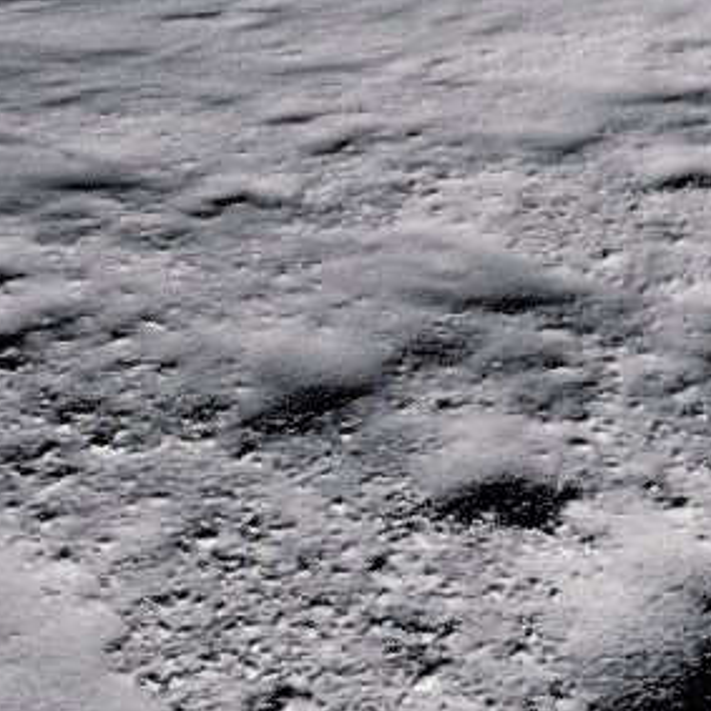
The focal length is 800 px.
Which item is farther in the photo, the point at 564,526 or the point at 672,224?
the point at 672,224

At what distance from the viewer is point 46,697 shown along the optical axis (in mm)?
3185

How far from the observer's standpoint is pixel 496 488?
4.11 meters

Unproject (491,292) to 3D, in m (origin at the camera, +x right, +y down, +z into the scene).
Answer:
(0.93, -0.47, 5.71)

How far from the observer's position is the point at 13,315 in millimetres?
5371

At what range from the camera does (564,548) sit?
3.85 metres

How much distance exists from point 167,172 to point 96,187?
73 cm

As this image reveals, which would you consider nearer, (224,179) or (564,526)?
(564,526)

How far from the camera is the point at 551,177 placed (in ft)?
23.1

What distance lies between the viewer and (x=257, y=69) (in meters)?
10.4

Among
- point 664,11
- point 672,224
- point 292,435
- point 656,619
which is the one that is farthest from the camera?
point 664,11

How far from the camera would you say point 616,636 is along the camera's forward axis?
11.5 ft

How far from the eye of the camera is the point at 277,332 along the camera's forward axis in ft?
17.2

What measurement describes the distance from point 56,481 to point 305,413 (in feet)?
4.41

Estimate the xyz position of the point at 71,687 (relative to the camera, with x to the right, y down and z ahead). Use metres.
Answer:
(-1.09, 1.23, 3.22)

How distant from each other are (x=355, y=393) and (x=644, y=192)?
3.50 metres

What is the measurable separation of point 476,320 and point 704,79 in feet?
16.7

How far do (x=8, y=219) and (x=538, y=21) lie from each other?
298 inches

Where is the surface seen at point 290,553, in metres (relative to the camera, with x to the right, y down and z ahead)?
(-0.30, 0.85, 3.75)

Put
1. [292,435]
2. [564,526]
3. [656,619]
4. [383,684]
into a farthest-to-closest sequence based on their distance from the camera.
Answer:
1. [292,435]
2. [564,526]
3. [656,619]
4. [383,684]

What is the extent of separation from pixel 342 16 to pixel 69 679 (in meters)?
11.2

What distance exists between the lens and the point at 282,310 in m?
5.48

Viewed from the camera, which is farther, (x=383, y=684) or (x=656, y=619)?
(x=656, y=619)
